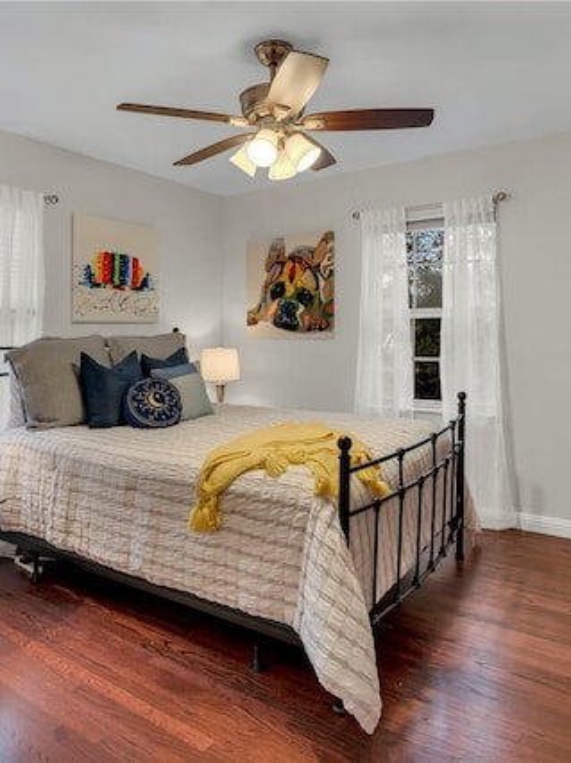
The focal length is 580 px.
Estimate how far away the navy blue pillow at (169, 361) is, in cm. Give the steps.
Edge pixels: (141, 367), (188, 357)
True size ≈ 32.2 cm
Size in the image = √((188 − 141)² + (367 − 357)²) = 48 px
Distance = focal length × true size ÷ size in the image = 580 × 32.2 ÷ 48 = 389.1 cm
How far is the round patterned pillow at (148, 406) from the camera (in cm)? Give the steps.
Edge pixels: (122, 406), (182, 406)
True size ≈ 35.0 cm
Size in the image = 182 − 122 = 60 px
Distance = focal length × true size ÷ size in the image = 580 × 35.0 ÷ 60 = 338.3 cm
